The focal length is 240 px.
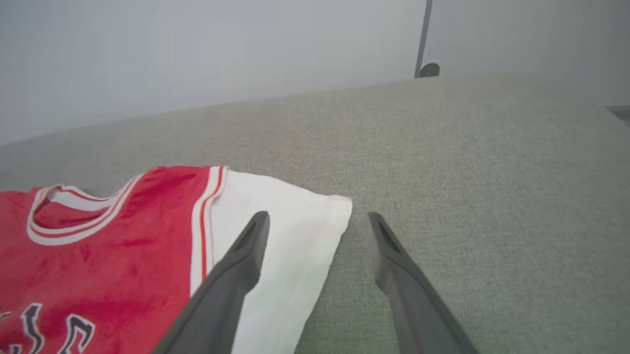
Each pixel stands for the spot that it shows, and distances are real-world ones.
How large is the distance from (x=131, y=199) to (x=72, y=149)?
22.0cm

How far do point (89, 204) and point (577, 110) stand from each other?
516 millimetres

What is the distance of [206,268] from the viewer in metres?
0.176

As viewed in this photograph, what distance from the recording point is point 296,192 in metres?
0.207

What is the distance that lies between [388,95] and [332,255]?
0.221m

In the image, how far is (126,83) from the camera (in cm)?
48.4

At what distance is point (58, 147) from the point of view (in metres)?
0.342

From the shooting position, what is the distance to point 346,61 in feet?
1.564

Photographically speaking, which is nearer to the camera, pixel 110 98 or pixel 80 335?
pixel 80 335

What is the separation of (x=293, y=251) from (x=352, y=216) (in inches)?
2.09

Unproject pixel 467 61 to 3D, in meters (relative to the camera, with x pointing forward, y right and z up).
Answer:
(0.525, 0.333, 0.251)

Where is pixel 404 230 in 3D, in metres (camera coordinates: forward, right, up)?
(0.182, 0.067, -0.040)

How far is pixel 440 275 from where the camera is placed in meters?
0.161

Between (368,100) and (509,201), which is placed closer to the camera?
(509,201)

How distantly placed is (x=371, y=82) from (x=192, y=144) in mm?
382

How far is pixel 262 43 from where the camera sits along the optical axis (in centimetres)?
44.3

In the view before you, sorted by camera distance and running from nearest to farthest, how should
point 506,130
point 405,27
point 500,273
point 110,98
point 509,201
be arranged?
point 500,273
point 509,201
point 506,130
point 405,27
point 110,98

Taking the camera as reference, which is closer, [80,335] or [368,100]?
[80,335]

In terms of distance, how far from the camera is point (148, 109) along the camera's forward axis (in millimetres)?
527

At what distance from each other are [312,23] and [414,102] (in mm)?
256

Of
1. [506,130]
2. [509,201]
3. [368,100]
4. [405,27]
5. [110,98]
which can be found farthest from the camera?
[110,98]

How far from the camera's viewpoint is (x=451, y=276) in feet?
0.525

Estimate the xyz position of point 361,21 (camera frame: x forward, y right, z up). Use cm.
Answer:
(42.4, 8.2, 27.2)
